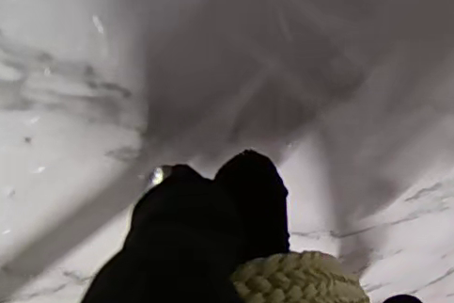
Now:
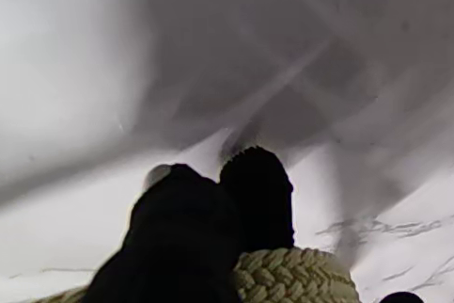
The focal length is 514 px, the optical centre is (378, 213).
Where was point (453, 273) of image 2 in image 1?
out of view
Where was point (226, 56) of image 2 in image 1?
[349, 28]
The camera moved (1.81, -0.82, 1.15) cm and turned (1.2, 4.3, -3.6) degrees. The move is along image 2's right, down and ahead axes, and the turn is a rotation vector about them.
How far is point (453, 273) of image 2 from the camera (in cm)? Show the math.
Match in image 1: out of view, so can't triangulate
Depth by eye: about 30.0 cm
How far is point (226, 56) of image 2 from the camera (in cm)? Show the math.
Match in image 1: (349, 28)
Lens distortion: small
Without the rotation = (349, 28) rotated by (-1.2, -4.3, 3.6) degrees = (322, 36)
Disparity in x = 322 - 226 = 96 px
Pixels from centre = 322 - 378 = -56 px
Depth = (focal length * move right - pixels from centre * move ahead) / disparity = (514 * 1.81 - (-56) * 1.15) / 96 = (930.34 - (-64.4)) / 96 = 994.74 / 96 = 10.4 cm
